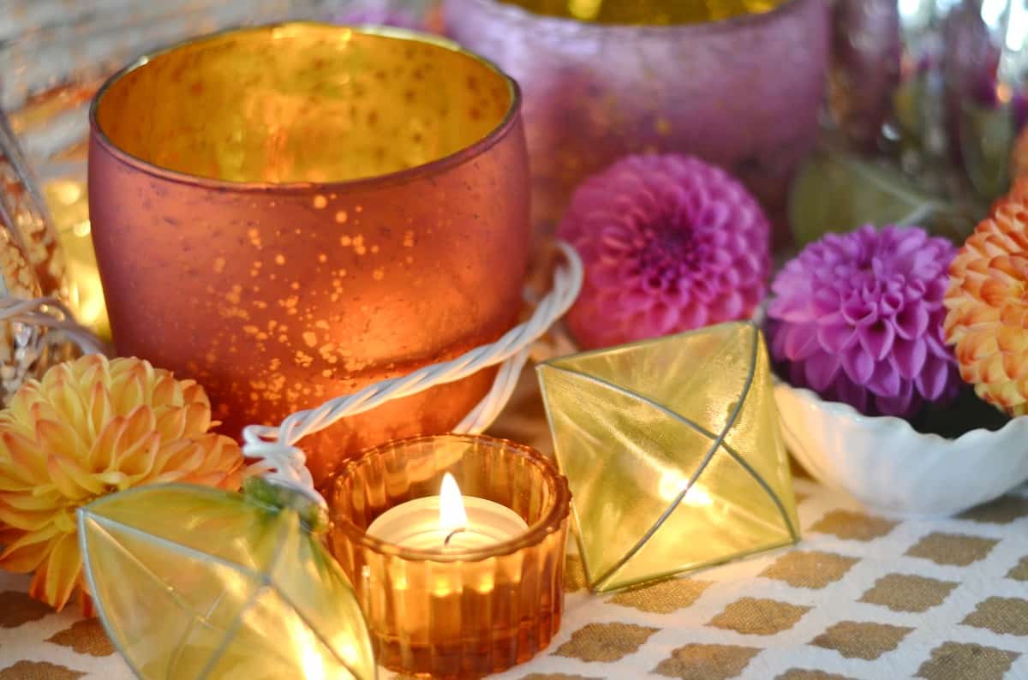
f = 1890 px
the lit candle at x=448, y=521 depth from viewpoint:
0.452 metres.
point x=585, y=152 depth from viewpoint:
0.580 metres.
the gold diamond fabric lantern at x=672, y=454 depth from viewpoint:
0.470 metres.
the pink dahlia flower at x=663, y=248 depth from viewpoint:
0.538 metres.
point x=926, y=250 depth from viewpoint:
0.496 metres.
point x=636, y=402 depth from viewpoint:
0.469 metres.
